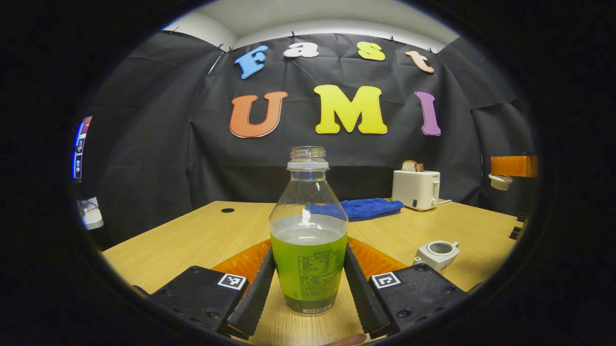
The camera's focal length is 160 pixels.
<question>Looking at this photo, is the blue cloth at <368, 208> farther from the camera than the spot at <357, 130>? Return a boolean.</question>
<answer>false</answer>
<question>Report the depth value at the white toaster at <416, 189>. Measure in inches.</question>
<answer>Looking through the camera, the white toaster at <416, 189> is about 18.1in away.</answer>
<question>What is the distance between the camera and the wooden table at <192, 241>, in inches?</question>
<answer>In camera coordinates, the wooden table at <192, 241> has a depth of 9.1in.</answer>
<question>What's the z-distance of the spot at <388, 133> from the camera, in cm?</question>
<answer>In camera coordinates, the spot at <388, 133> has a depth of 63.1cm.</answer>
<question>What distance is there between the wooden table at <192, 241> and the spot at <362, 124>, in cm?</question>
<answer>The wooden table at <192, 241> and the spot at <362, 124> are 75.4cm apart.</answer>
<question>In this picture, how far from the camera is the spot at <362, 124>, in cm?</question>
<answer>Measured from the camera, the spot at <362, 124> is 63.2cm away.</answer>
